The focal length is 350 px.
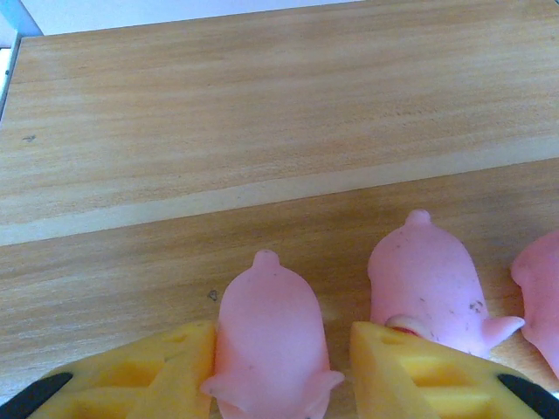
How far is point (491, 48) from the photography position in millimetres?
172

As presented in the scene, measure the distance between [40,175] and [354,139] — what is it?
127 millimetres

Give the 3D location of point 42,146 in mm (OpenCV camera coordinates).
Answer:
(-98, -27, 143)

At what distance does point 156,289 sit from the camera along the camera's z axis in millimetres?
115

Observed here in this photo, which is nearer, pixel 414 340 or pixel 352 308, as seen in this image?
pixel 414 340

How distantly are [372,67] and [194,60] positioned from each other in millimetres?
86

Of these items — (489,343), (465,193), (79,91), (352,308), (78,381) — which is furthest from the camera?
(79,91)

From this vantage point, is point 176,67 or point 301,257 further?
point 176,67

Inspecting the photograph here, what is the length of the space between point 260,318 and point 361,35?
0.156 meters

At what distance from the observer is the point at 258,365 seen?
7.7cm

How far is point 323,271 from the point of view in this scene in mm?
118

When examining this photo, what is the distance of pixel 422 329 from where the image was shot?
0.273 feet

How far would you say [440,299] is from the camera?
0.288 ft

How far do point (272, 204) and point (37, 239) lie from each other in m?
0.085

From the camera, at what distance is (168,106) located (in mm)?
152

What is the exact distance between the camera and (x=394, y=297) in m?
0.092

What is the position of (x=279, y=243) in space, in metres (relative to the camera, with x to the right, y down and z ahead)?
(0.000, 0.011, 0.123)

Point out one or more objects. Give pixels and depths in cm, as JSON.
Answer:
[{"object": "pink pig", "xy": [269, 336], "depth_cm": 7.9}]
